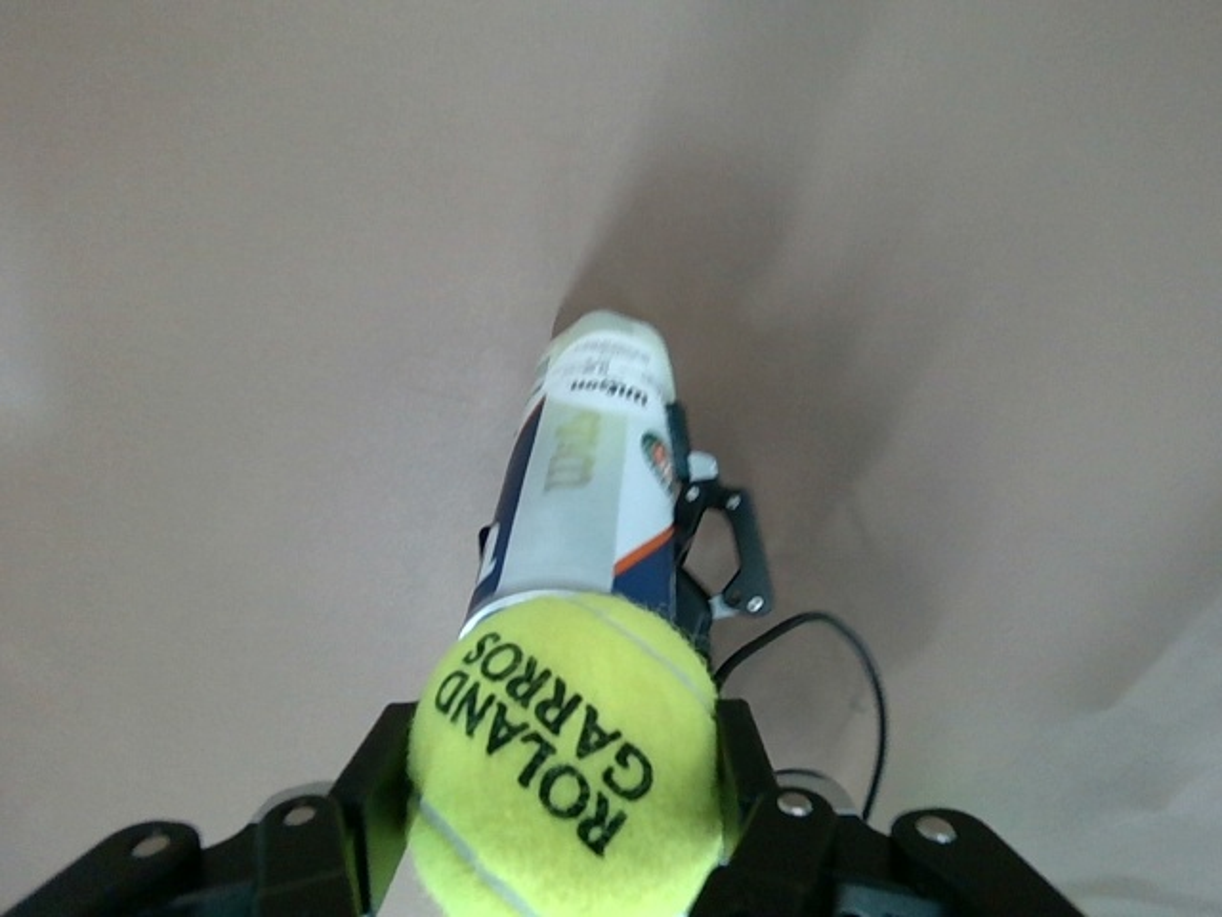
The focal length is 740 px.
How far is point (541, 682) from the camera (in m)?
0.13
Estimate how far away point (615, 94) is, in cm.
34.7
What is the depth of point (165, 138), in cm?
36.4
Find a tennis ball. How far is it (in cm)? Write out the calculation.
Position in the image: (562, 749)
Opposite edges: (409, 755), (715, 755)
Apparent size = 715 − 409 = 306 px
Physical size ≈ 5.5 cm
Distance from the camera = focal length × physical size / apparent size = 740 × 5.5 / 306 = 13.3 cm
